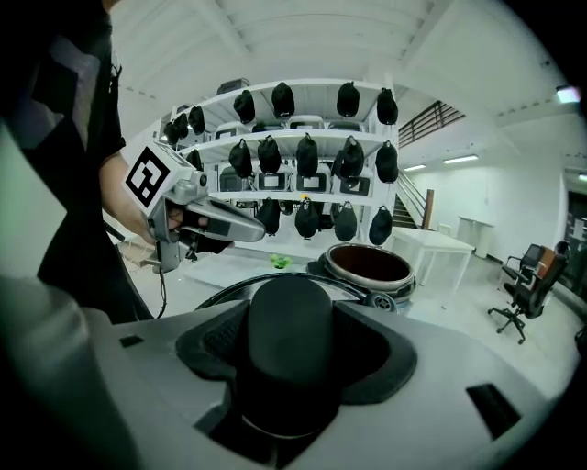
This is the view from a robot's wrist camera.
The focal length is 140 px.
Operator: Check whether the distance from the camera to the black handle at (289, 344) is below 20 centimetres. Reply YES or NO.
Robot: YES
Operator: Work out how much farther point (240, 257) lies from the camera than point (341, 192) does. (in centimetres) Round it. Spell it out.
Robot: eighty-one centimetres
Operator: What depth does the camera see point (301, 295) at? (in centimetres) Round it. Spell it out.
Robot: ten centimetres
Operator: How far is the black handle at (289, 344) located from point (206, 159)? (in centimetres) Round it. Spell it out.
Robot: one hundred eighty centimetres
Operator: Estimate how far from the lens point (345, 217) is. (in centimetres) Round it. Spell it out.
Robot: eighty-one centimetres
Operator: Say whether point (269, 217) is located less than 70 centimetres from the camera that shot this. Reply YES or NO.
Robot: NO
Operator: point (415, 182) further from lens than point (206, 159)
Reply YES or NO.
Robot: YES
Operator: Work out how far point (341, 192) is from point (301, 295). (in centimetres) Round it. Spell it out.
Robot: one hundred six centimetres
